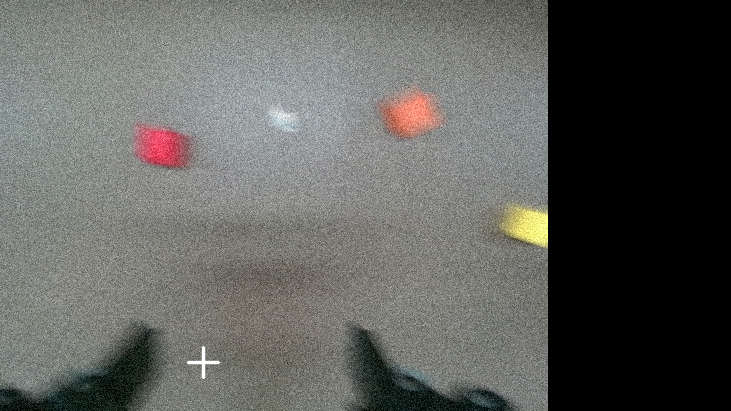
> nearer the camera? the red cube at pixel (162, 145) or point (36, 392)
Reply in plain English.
The red cube at pixel (162, 145) sits closer.
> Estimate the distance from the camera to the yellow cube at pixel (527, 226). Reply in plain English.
524 mm, roughly.
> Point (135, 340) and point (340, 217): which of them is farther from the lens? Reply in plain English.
Looks like point (340, 217).
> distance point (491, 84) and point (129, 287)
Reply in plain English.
Somewhere around 684 mm.
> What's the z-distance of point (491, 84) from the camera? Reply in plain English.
525 mm or so.
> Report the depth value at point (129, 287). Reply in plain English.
567 mm or so.
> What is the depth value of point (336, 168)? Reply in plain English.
It's about 542 mm away.
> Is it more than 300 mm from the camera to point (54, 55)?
yep
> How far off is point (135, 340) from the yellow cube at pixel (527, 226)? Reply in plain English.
Just about 602 mm.
